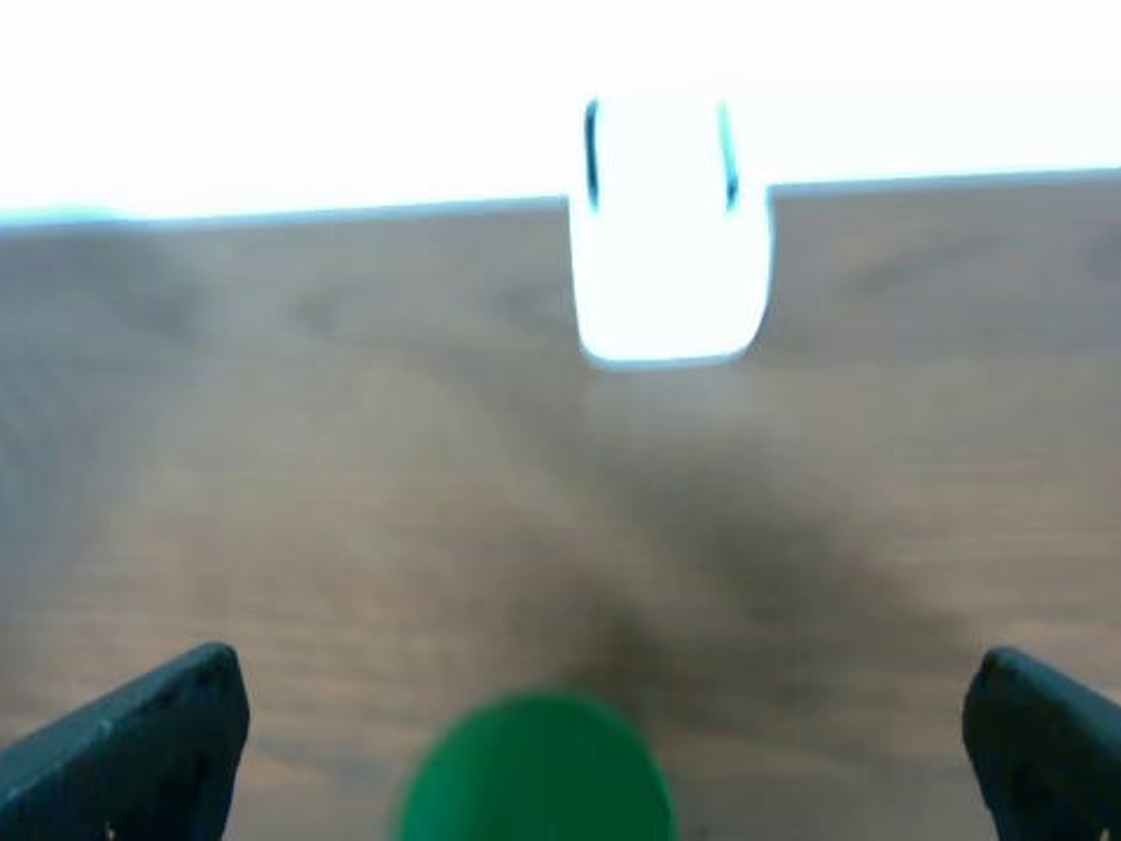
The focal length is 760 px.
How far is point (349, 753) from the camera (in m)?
0.257
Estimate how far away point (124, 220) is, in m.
0.466
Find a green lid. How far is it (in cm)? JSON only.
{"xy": [540, 772], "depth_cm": 18.6}
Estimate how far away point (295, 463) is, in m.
0.338
